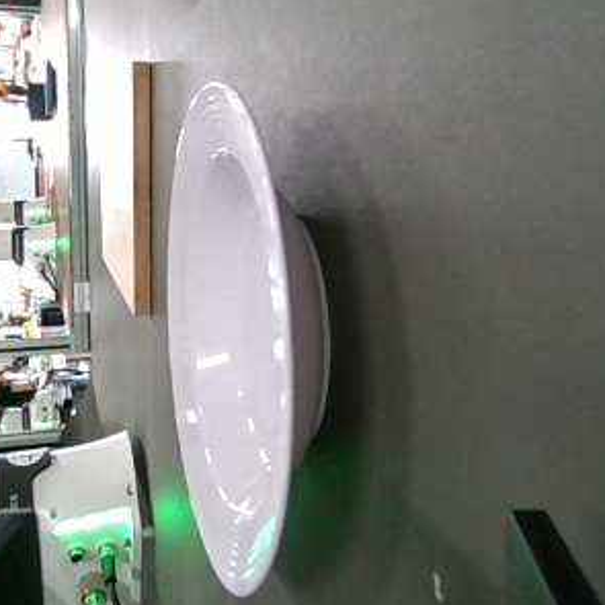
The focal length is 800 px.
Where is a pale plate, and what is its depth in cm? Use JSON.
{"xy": [247, 296], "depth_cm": 39.1}
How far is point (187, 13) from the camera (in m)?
0.55
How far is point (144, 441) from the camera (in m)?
0.82
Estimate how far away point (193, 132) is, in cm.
38.0
